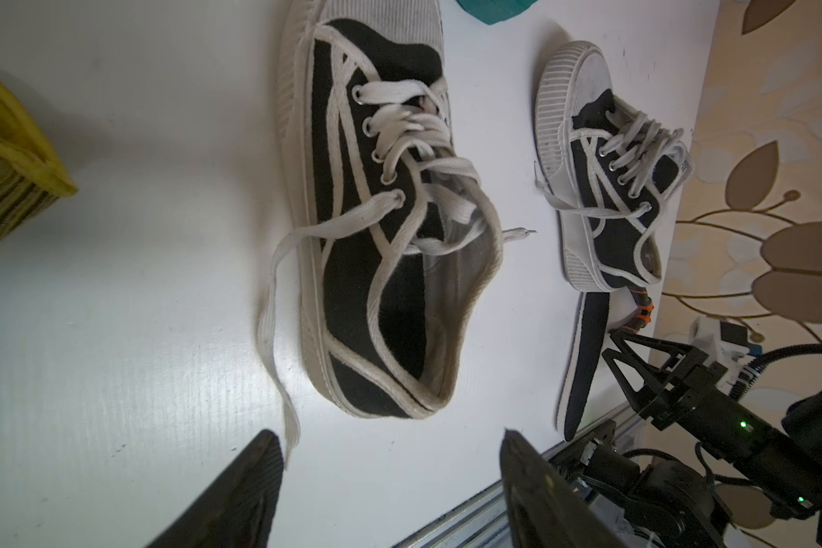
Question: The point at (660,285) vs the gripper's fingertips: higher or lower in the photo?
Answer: The point at (660,285) is higher in the photo.

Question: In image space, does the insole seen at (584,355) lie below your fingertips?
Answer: No.

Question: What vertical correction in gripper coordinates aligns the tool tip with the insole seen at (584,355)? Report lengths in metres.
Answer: The TCP, moving up or down in the end effector's frame to center on the insole seen at (584,355), needs to go 0.191 meters down.

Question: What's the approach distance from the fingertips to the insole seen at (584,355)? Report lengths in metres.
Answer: In the pointing direction, the distance still to close between the jaws and the insole seen at (584,355) is 0.258 meters.

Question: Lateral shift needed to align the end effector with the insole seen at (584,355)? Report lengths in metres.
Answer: The TCP must translate sideways to align with the insole seen at (584,355), by 0.262 meters to the right.

